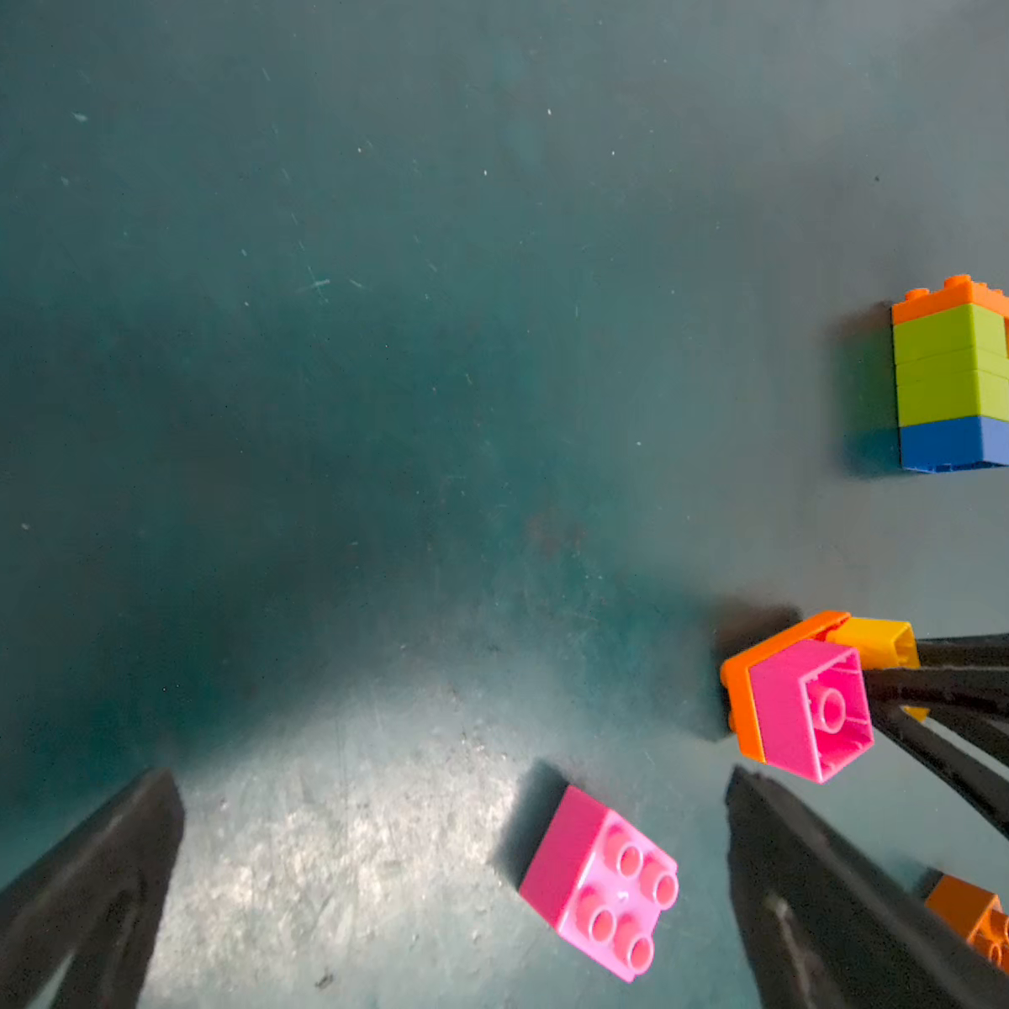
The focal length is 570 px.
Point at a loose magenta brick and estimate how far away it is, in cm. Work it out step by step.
Location: (598, 881)
Opposite edges: (541, 841), (657, 922)
Size in the image = √((657 - 541)² + (922 - 841)²) = 141 px
True size ≈ 3.7 cm
Distance from the camera = focal length × true size / size in the image = 570 × 3.7 / 141 = 15.0 cm
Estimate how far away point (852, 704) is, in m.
0.186
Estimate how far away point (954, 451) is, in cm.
24.4
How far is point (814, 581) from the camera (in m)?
0.227
